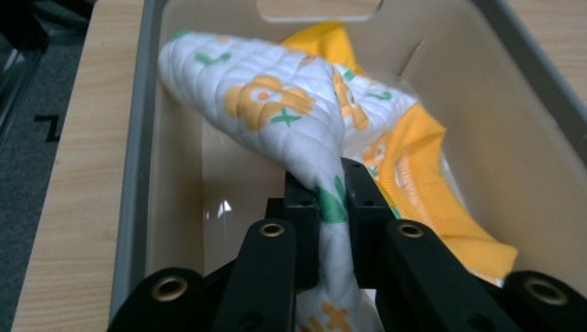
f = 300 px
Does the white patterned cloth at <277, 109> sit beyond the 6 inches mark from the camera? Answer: nope
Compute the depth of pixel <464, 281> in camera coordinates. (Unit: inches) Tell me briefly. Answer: Pixel <464, 281> has a depth from the camera of 2.2 inches.
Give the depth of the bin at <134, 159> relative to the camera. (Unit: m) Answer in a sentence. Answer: In camera coordinates, the bin at <134, 159> has a depth of 0.102 metres.
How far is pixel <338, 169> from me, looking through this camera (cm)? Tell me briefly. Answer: Measured from the camera, pixel <338, 169> is 9.0 centimetres away.
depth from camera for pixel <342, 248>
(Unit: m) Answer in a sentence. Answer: Seen from the camera, pixel <342, 248> lies at a depth of 0.081 metres.
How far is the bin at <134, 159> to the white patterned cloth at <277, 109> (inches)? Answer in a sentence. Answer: The 3D distance between the bin at <134, 159> and the white patterned cloth at <277, 109> comes to 2.0 inches.
